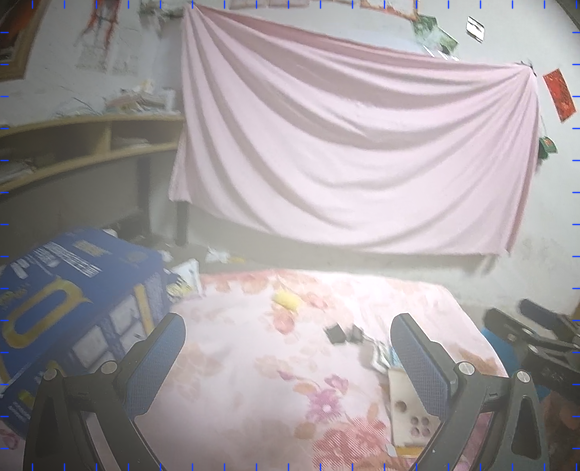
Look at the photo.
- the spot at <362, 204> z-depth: 1017 millimeters
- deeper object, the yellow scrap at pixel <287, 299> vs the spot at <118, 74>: the spot at <118, 74>
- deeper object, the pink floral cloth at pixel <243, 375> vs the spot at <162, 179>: the spot at <162, 179>
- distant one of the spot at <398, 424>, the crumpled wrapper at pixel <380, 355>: the crumpled wrapper at pixel <380, 355>
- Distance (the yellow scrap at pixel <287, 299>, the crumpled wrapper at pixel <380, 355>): 120 millimeters
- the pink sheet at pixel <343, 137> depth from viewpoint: 951 millimeters
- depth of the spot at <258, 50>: 841 millimeters
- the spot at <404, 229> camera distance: 1002 millimeters
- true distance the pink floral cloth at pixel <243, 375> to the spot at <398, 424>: 129 millimeters
